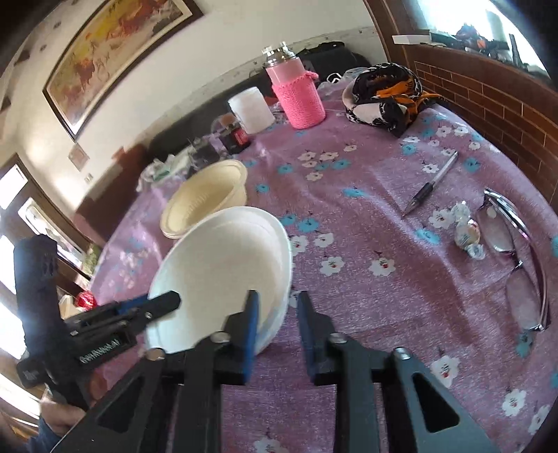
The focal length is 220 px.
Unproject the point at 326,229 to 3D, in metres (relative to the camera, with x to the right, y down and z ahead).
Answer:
(0.051, -0.011, 0.209)

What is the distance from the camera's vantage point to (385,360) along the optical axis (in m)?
0.07

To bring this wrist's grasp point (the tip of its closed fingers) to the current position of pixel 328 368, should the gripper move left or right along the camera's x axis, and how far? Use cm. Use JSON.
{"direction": "right", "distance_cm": 1.8}

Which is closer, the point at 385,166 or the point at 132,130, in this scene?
the point at 385,166

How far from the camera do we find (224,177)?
0.33 metres

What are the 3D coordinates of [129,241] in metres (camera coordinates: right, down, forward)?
(-0.356, 0.000, 0.437)

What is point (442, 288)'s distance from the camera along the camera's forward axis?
121 mm

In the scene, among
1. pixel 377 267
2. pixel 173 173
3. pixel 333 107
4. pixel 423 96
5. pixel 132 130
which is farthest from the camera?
pixel 132 130

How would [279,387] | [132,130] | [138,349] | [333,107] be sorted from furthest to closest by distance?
1. [132,130]
2. [333,107]
3. [138,349]
4. [279,387]

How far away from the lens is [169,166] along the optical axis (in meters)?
0.66

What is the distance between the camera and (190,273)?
0.20 meters

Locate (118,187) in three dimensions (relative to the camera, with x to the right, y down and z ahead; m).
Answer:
(-1.228, -0.415, 1.305)

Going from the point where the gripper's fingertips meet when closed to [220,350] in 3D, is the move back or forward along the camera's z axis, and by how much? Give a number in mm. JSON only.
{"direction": "back", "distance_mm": 57}

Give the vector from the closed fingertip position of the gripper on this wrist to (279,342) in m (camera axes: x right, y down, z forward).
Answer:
(0.002, 0.043, 0.027)

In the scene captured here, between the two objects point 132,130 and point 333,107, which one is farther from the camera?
point 132,130

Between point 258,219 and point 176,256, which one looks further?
point 176,256

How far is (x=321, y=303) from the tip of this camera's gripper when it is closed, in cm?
5.2

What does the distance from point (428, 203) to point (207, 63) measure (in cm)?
182.6

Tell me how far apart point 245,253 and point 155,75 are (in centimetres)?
198.2

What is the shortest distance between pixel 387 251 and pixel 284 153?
0.25m

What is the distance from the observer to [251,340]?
0.08 metres

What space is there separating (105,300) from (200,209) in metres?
0.29

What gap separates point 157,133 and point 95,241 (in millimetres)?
1112

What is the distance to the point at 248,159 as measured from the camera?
0.39m

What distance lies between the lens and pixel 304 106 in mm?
348

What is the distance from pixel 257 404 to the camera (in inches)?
4.98

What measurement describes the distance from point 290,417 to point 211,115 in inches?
66.28
